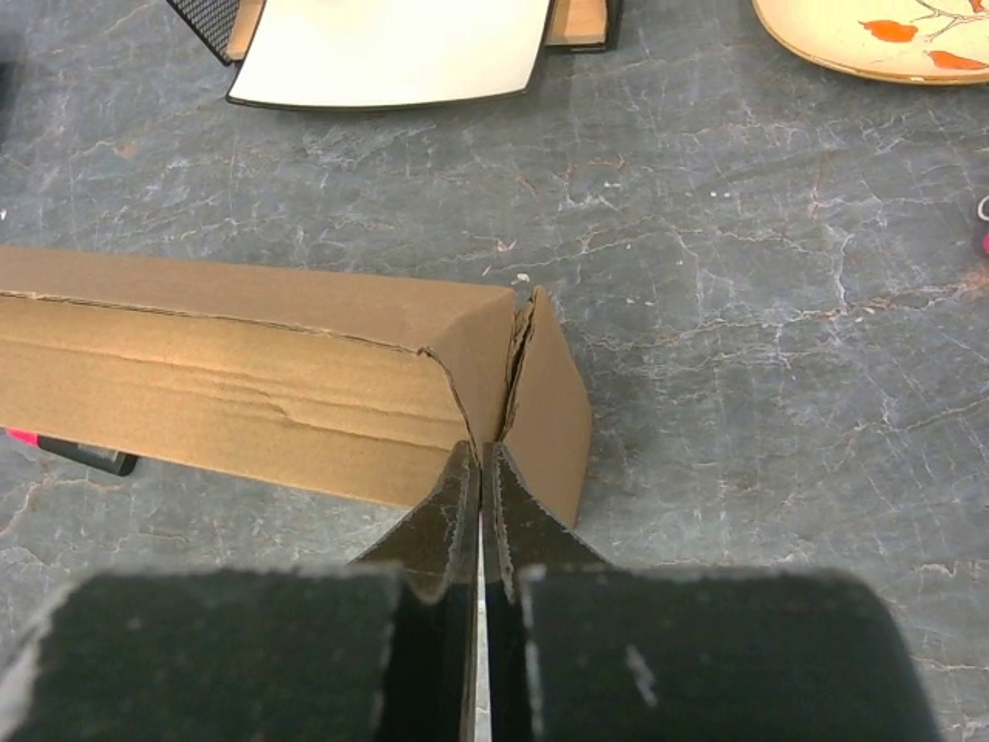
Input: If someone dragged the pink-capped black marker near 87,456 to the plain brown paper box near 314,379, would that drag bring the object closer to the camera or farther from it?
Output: Closer.
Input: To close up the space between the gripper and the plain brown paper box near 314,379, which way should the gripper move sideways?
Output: Left.
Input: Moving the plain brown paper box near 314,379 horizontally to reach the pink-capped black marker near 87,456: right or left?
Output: Left.
